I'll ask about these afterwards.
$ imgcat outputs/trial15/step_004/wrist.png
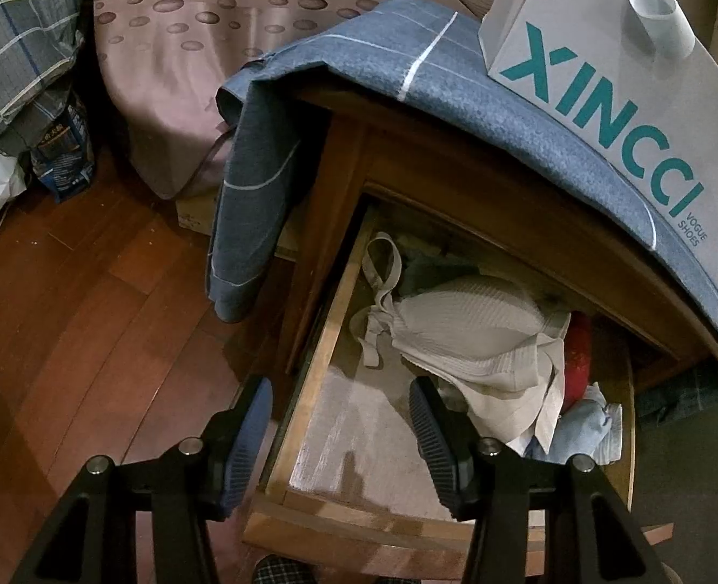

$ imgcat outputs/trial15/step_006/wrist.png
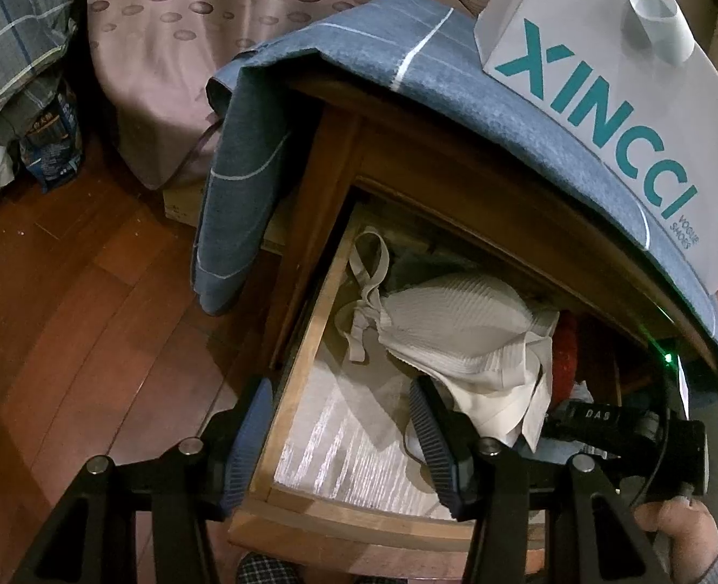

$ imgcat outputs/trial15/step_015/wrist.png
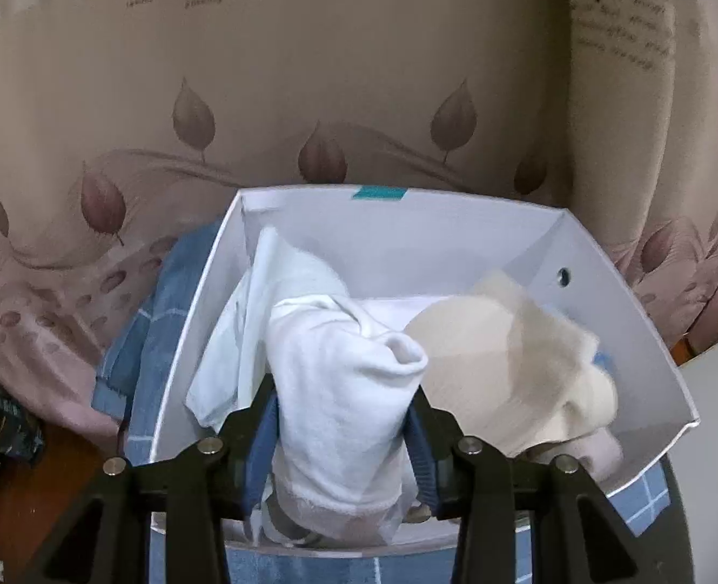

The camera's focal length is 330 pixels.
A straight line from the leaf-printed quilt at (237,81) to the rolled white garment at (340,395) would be 0.327 m long.
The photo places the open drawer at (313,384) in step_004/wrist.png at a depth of 0.197 m.
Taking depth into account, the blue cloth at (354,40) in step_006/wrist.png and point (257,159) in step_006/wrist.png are 0.084 m apart.
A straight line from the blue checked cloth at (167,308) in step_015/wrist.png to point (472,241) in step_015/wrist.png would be 0.288 m long.
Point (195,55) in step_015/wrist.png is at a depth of 0.239 m.
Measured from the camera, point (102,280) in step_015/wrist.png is 0.348 m away.
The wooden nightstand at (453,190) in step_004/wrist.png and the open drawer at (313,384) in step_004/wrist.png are 0.143 m apart.
